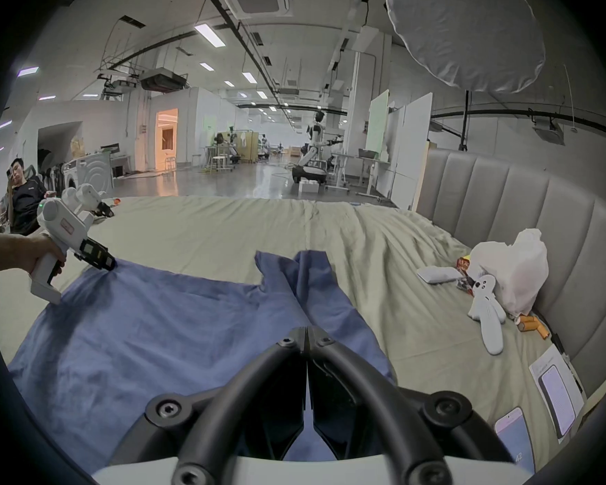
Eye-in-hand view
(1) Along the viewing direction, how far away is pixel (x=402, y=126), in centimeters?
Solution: 260.9 cm
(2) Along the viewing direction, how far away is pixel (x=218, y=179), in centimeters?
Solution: 407.9 cm
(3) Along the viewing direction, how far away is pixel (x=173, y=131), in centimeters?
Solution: 520.4 cm
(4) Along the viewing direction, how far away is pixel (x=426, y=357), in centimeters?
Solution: 21.2 cm
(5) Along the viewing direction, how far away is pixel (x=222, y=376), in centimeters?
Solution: 18.2 cm
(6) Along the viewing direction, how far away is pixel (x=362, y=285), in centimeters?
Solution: 35.5 cm
